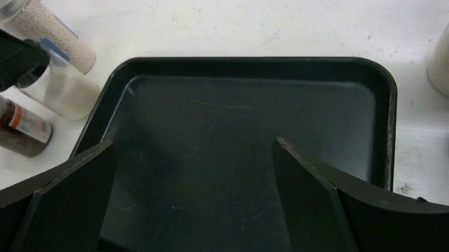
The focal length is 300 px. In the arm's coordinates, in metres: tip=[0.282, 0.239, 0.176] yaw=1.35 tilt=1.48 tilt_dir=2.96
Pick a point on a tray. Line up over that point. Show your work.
Tray: at (249, 62)
Spot straight below the gripper: (271, 220)
Offset right in the image ≈ 0.003 m
Offset up in the image ≈ 0.163 m
Image right, in the arm's axes = (cos(yaw), sin(yaw)) = (cos(1.35), sin(1.35)) = (0.219, 0.976)
Image up, in the arm's axes = (-sin(yaw), cos(yaw)) = (-0.976, 0.219)
Move = offset right · image right + offset up · image up = 0.003 · (0.219, 0.976) + 0.163 · (-0.976, 0.219) = (-0.158, 0.039) m
New position = tip + move = (0.282, 0.239) + (-0.158, 0.039) = (0.124, 0.278) m
Distance to move = √((-0.158)² + 0.039²) = 0.163 m
Lined up before moving (within 0.02 m)? 0.163 ≥ 0.02, so no
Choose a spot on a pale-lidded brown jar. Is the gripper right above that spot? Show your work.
Pale-lidded brown jar: at (6, 123)
Spot straight below the gripper: (271, 220)
Offset right in the image ≈ -0.306 m
Offset up in the image ≈ 0.133 m
Image right, in the arm's axes = (cos(yaw), sin(yaw)) = (cos(1.35), sin(1.35)) = (0.219, 0.976)
Image up, in the arm's axes = (-sin(yaw), cos(yaw)) = (-0.976, 0.219)
Move = offset right · image right + offset up · image up = -0.306 · (0.219, 0.976) + 0.133 · (-0.976, 0.219) = (-0.197, -0.270) m
New position = tip + move = (0.282, 0.239) + (-0.197, -0.270) = (0.085, -0.031) m
Distance to move = √((-0.197)² + (-0.270)²) = 0.334 m
Lined up (within 0.02 m)? 0.334 ≥ 0.02, so no
